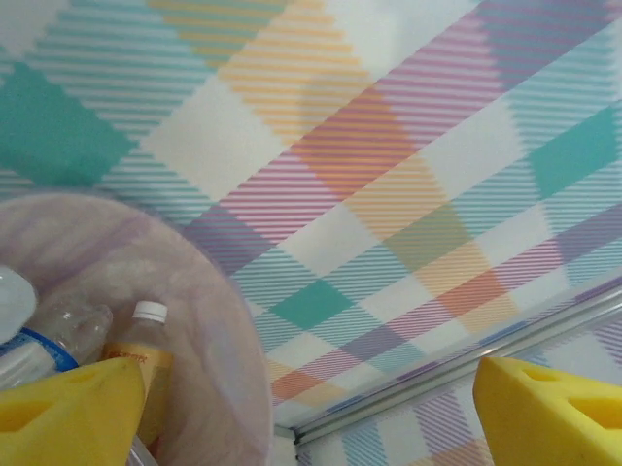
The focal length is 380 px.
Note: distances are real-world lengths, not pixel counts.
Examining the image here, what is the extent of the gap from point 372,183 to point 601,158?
0.263m

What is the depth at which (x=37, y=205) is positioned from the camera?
25.4cm

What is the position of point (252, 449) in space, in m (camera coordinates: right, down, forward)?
(-0.043, 0.175, 0.307)

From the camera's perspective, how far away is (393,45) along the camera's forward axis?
0.286m

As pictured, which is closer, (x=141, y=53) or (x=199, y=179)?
(x=141, y=53)

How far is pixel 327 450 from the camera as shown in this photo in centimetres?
82.8

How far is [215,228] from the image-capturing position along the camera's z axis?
0.385 metres

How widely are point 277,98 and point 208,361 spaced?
0.823ft

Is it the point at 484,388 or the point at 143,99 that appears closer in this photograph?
the point at 484,388

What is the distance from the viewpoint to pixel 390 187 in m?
0.389

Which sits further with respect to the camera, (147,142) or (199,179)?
(199,179)

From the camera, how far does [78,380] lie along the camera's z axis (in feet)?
0.255

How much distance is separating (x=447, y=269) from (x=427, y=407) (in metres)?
0.384

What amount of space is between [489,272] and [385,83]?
351 millimetres

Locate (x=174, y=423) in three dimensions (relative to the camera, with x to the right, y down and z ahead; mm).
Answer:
(-128, 186, 371)

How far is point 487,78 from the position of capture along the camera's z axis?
32.0cm

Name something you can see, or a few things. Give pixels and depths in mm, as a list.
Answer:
- blue label (44, 341): 263 mm
- pink bag (198, 320): 380 mm
- white cap (150, 312): 370 mm

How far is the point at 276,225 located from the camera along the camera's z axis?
398mm
